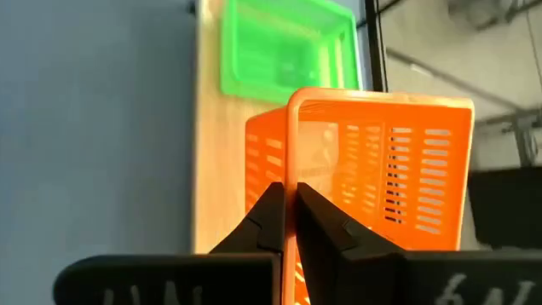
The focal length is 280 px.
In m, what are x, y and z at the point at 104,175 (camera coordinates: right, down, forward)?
(-0.146, 0.020, 0.250)

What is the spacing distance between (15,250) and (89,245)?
0.154 ft

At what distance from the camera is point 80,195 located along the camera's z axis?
0.24 metres

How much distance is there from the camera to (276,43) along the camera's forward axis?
33.4 cm

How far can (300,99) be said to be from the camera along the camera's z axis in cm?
9.8

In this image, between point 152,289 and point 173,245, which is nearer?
point 152,289

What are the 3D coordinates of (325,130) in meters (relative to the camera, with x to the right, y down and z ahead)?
(0.036, -0.014, 0.194)

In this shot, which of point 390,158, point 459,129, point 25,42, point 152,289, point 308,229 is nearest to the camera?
point 152,289

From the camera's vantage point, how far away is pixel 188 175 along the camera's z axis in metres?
0.29

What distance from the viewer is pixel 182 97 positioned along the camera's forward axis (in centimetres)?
30.3

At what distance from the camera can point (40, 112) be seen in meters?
0.23

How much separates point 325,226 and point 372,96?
0.06 meters

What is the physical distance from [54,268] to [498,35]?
10.918 feet

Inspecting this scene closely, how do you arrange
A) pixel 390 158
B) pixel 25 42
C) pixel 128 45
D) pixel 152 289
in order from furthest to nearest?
pixel 128 45
pixel 25 42
pixel 390 158
pixel 152 289

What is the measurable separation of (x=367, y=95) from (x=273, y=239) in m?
0.07

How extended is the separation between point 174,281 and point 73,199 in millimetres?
247

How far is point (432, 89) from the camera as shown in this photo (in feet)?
6.45

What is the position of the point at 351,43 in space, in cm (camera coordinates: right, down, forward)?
(8.7, -11.8, 31.7)

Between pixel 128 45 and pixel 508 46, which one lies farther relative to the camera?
pixel 508 46

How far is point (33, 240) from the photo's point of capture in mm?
216

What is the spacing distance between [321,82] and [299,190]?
264mm

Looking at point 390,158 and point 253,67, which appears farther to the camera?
point 253,67

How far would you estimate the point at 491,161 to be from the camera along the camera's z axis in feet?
7.35
